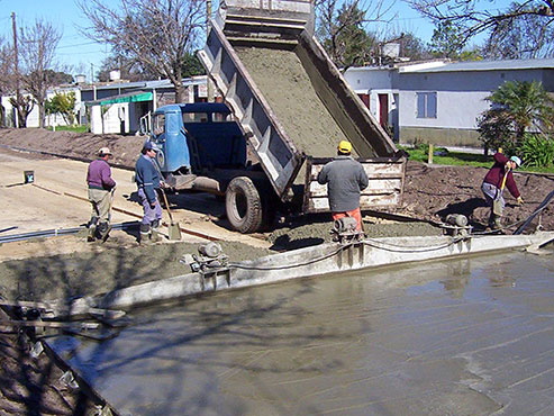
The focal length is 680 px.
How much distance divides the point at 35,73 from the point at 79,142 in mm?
8809

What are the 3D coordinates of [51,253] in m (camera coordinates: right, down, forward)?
(-3.42, 0.69, 10.28)

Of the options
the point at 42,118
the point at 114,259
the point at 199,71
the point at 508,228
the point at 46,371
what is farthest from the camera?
the point at 199,71

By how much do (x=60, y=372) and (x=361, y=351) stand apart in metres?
2.59

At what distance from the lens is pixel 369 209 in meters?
11.1

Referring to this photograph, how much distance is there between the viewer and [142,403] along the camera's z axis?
4914 mm

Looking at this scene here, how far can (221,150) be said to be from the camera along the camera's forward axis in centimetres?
1442

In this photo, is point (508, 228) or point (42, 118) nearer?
point (508, 228)

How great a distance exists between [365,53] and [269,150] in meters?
16.1

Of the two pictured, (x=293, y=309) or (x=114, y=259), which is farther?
(x=114, y=259)

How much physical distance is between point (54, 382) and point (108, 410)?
1152 millimetres

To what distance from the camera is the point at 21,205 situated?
15.8m

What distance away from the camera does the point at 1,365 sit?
5.83 meters

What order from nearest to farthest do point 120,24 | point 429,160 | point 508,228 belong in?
point 508,228, point 429,160, point 120,24

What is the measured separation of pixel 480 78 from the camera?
25532mm

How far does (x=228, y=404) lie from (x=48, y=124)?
196 ft

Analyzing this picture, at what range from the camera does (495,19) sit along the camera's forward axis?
15.0 metres

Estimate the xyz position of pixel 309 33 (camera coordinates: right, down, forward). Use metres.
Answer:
(0.62, -3.31, 12.90)

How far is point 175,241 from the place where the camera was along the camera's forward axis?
1120 centimetres

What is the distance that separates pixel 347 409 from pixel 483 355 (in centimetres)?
149

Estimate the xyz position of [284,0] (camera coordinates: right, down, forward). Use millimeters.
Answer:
(147, -3876, 12712)

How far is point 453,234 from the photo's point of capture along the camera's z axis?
903cm
